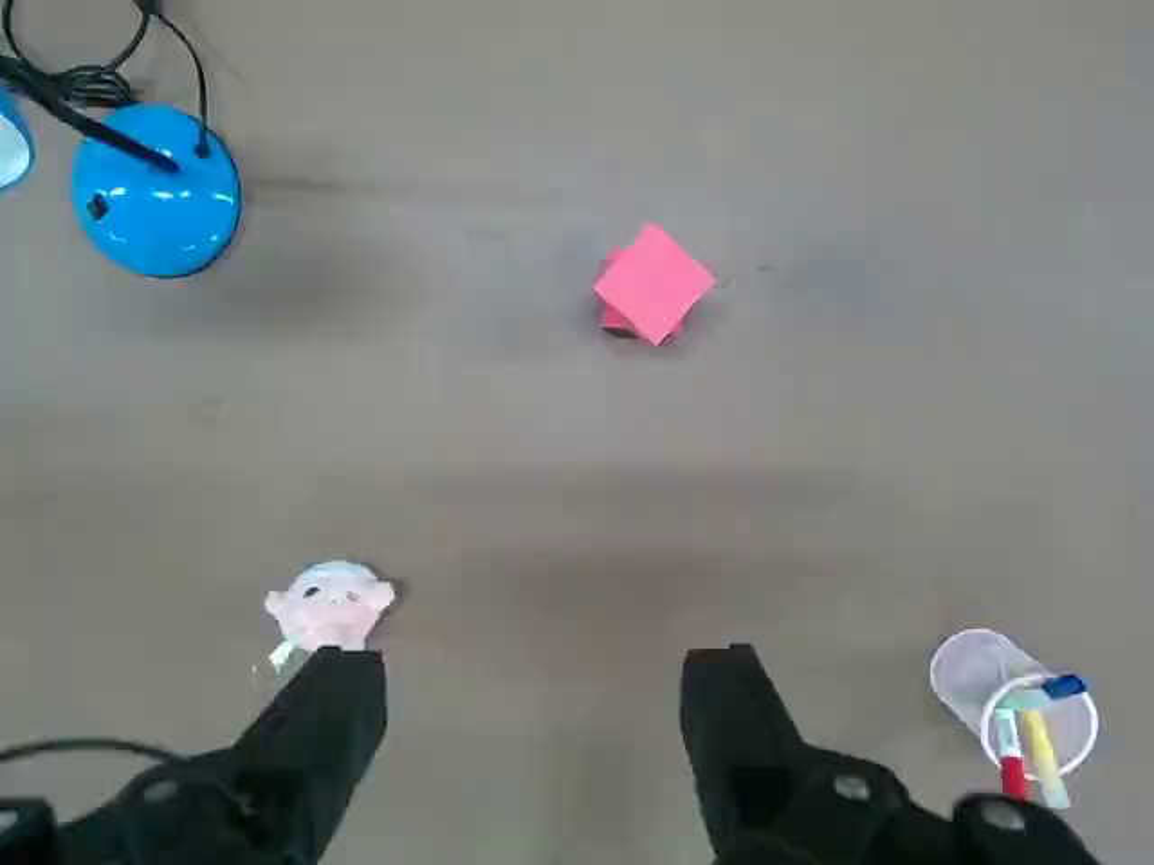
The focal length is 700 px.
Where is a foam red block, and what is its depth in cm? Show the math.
Location: (651, 283)
Opposite edges: (610, 256), (680, 321)
Apparent span = sqrt((680 - 610)^2 + (321 - 256)^2) = 96 px
Real span: about 6.5 cm
Depth = focal length * real span / apparent span = 700 * 6.5 / 96 = 47.4 cm
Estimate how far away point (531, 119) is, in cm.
57.6
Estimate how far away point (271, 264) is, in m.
0.60
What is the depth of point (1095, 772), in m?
0.66
